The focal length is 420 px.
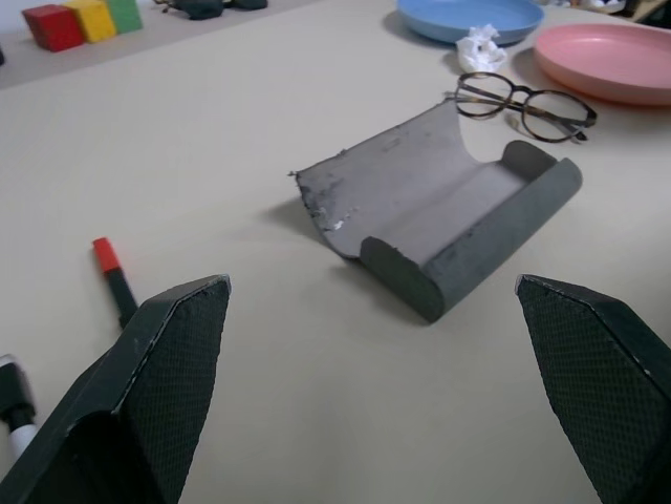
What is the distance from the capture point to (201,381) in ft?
0.265

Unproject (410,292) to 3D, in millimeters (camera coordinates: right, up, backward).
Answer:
(38, -20, -215)

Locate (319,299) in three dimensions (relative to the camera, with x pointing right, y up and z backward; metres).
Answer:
(-0.009, -0.025, -0.222)

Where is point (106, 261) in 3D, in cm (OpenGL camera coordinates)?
(-13.3, -0.5, -23.8)

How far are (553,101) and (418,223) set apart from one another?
0.805ft

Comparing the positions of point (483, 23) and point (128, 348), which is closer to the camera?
point (128, 348)

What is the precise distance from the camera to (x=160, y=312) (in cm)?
7.1

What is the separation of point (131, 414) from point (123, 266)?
0.683ft

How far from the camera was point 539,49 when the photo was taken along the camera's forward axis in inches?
18.08

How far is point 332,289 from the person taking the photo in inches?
8.94

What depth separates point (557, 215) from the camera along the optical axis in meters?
0.276

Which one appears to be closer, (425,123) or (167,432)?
(167,432)

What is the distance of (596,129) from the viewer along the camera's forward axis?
0.359 meters

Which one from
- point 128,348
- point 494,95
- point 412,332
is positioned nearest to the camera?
point 128,348

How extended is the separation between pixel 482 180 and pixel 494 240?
0.089 meters

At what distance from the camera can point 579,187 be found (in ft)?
0.895

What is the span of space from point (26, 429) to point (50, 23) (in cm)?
53.4

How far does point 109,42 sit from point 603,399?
66.7 centimetres

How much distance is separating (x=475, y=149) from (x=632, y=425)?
30.3 centimetres

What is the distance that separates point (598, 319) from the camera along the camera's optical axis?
7.1 centimetres

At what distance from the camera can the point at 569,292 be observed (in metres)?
0.083

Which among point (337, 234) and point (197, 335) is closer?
point (197, 335)

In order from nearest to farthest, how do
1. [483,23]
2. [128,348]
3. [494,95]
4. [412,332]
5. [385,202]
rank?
[128,348] < [412,332] < [385,202] < [494,95] < [483,23]
